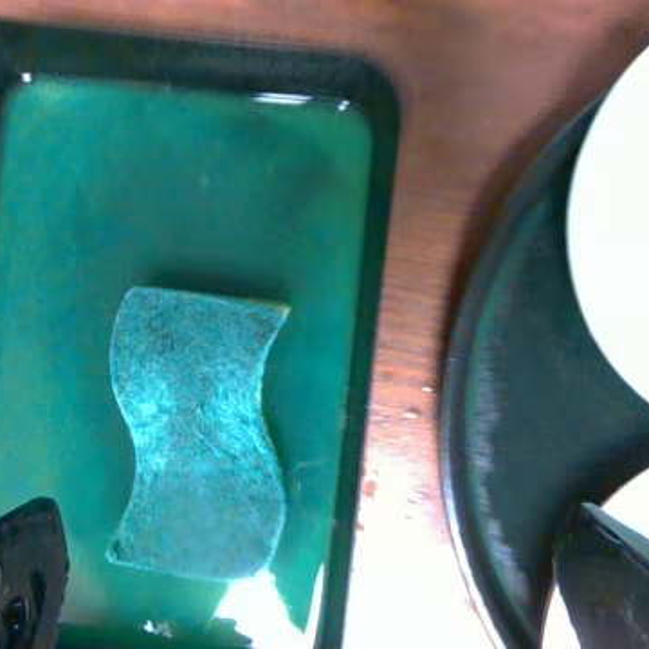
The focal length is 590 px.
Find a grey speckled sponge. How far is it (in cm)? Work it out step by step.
Pixel: (201, 529)
Edges: (196, 577), (199, 294)
Apparent size = √((199 - 196)² + (577 - 294)²) = 283 px
Physical size ≈ 11.5 cm
Distance = focal length · physical size / apparent size = 590 · 11.5 / 283 = 24.0 cm
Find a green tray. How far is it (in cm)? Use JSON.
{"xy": [148, 161], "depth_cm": 27.1}
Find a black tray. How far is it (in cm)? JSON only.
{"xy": [552, 433], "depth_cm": 26.3}
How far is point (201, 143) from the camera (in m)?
0.27
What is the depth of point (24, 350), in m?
0.27
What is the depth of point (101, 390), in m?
0.27
